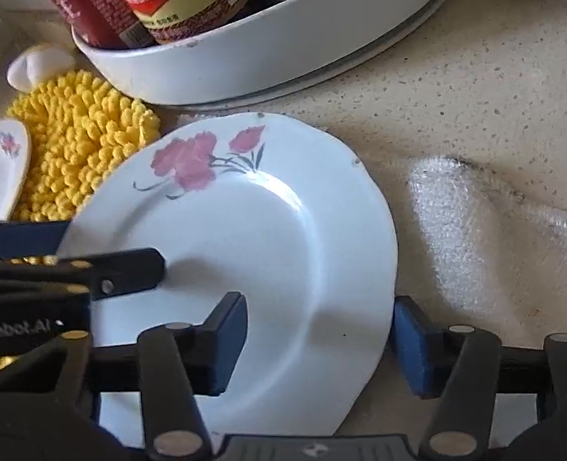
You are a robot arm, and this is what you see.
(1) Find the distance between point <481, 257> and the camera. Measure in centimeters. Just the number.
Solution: 15.0
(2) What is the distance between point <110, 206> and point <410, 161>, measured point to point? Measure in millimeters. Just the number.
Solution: 152
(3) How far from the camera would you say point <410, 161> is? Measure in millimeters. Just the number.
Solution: 197
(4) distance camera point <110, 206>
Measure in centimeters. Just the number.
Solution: 23.7
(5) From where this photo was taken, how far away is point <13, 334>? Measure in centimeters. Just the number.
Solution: 11.8
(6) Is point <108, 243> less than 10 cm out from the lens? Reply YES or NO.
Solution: NO
